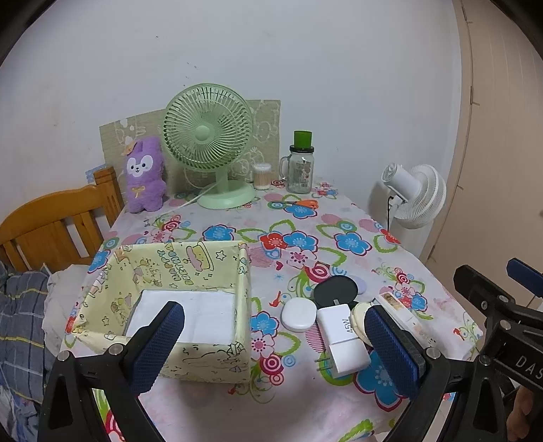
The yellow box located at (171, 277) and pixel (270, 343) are 171mm apart.
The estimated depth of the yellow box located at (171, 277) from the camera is 291mm.
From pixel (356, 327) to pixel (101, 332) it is 318mm.
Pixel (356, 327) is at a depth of 233mm.
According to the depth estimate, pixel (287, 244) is 435mm from the camera.
